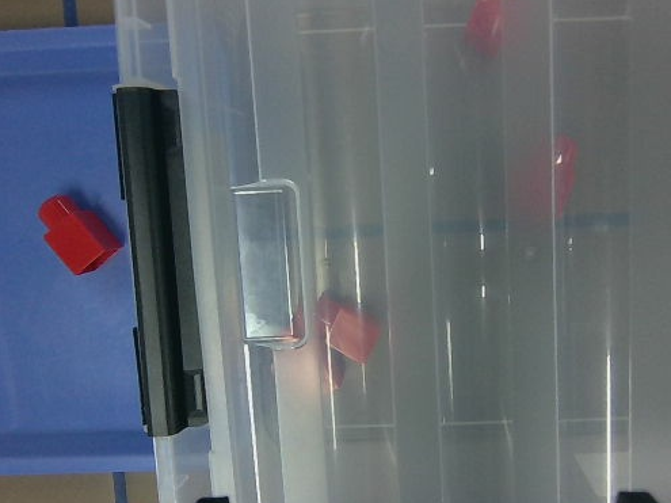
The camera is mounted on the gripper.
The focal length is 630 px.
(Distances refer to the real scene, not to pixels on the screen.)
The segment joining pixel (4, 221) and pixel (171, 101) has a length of 26.4 centimeters.
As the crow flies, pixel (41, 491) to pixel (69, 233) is 22.3 centimeters.
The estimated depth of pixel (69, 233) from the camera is 47.2 centimeters.
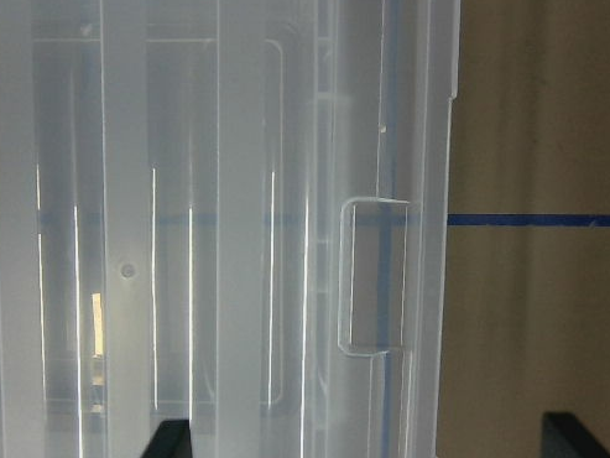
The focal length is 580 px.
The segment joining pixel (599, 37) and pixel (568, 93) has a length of 4.9 centimeters.
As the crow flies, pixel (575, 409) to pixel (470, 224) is 18.5 centimeters.
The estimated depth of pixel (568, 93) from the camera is 45.4 centimeters.
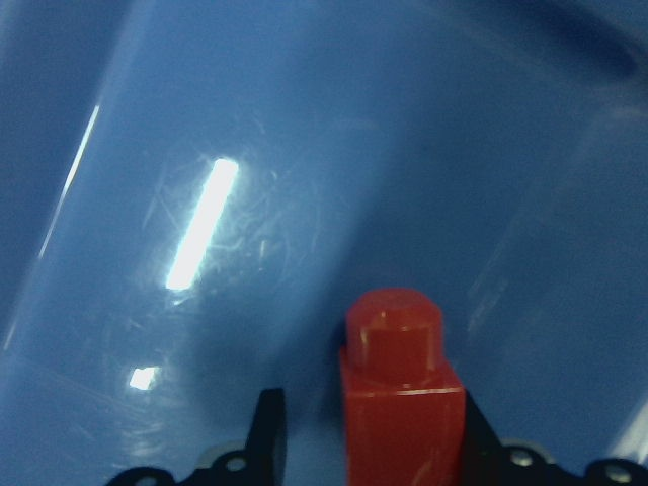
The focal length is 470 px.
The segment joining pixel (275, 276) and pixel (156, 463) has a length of 7.7 centimeters.
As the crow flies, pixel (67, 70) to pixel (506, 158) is 12.5 centimeters.
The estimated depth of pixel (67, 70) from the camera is 12.1 centimeters.
